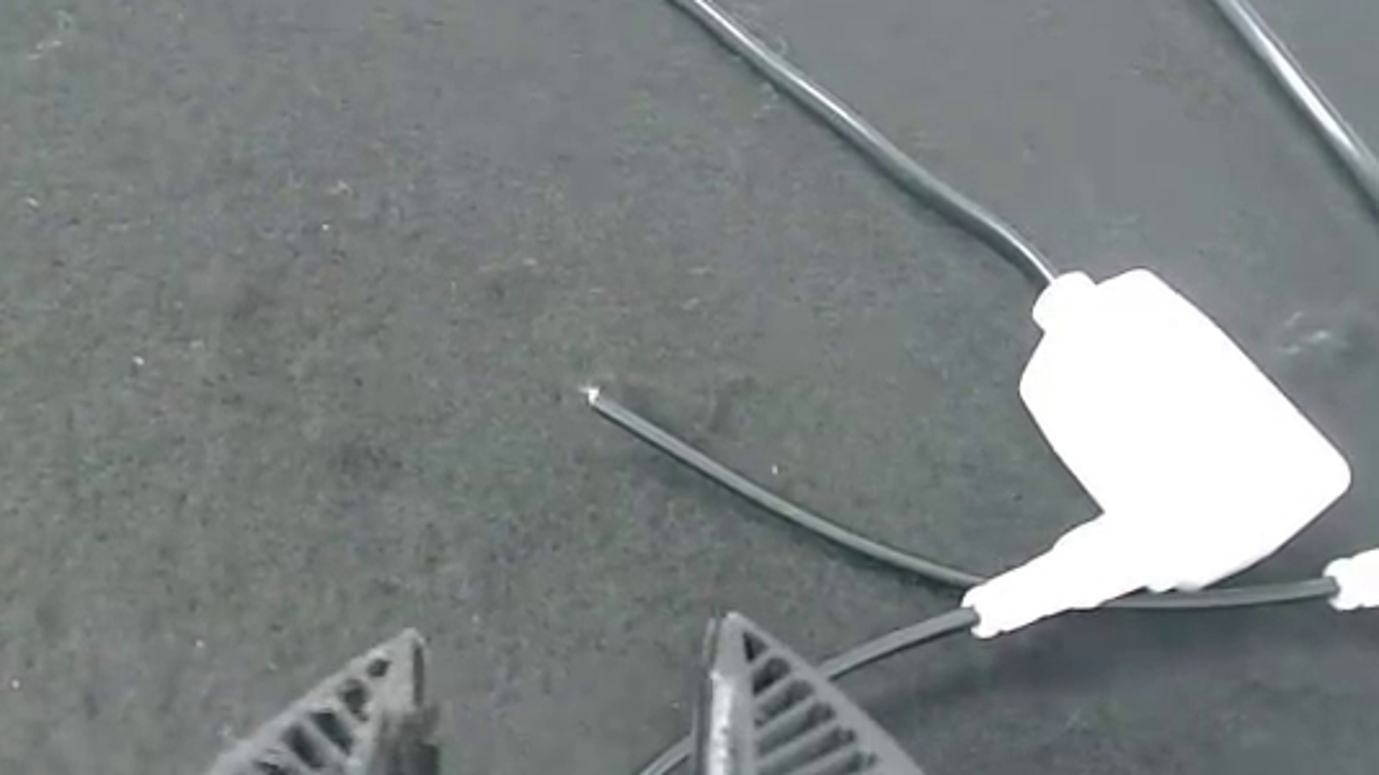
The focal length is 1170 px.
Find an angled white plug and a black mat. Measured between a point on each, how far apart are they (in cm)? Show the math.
Angled white plug: pixel (1165, 419), depth ≈ 19.1 cm
Black mat: pixel (120, 226), depth ≈ 24.8 cm
Difference across the image ≈ 19.5 cm
Depth difference = 24.8 - 19.1 = 5.7 cm
Distance = sqrt(difference across the image^2 + depth difference^2) = sqrt(19.5^2 + 5.7^2) = 20.3 cm
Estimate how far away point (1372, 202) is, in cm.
23.4
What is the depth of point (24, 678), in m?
0.20
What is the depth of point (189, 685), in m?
0.20
